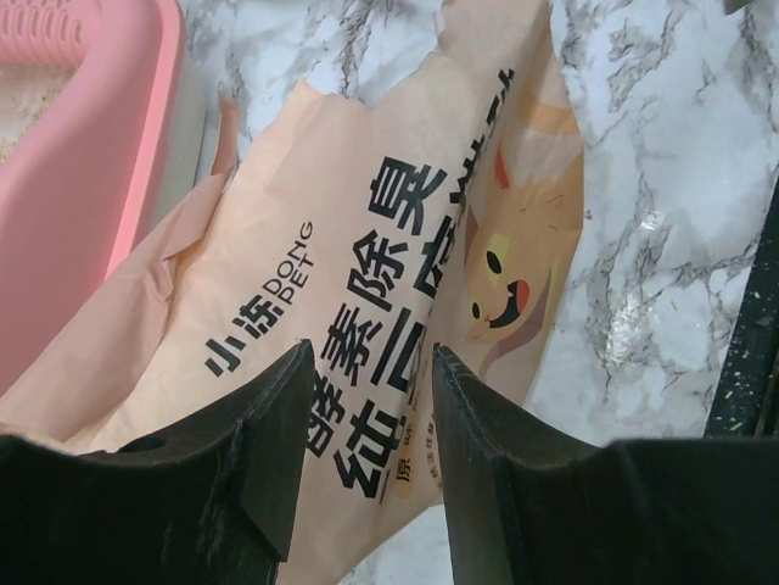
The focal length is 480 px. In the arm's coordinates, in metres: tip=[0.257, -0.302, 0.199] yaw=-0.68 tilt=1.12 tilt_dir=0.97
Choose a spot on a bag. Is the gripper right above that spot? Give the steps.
Bag: pixel (347, 212)
Spot straight below the gripper: (374, 359)
Offset right in the picture ≈ -0.010 m
Offset up in the picture ≈ 0.051 m
Picture right, in the arm's axes = (cos(yaw), sin(yaw)) = (cos(-0.68), sin(-0.68)) = (0.778, -0.629)
Picture up, in the arm's axes = (-sin(yaw), cos(yaw)) = (0.629, 0.778)
Move = offset right × picture right + offset up × picture up = -0.010 × (0.778, -0.629) + 0.051 × (0.629, 0.778) = (0.024, 0.046) m
Target = tip + move = (0.257, -0.302) + (0.024, 0.046) = (0.281, -0.256) m
Distance to move = √(0.024² + 0.046²) = 0.052 m
Lined up (within 0.02 m)? 0.052 ≥ 0.02, so no
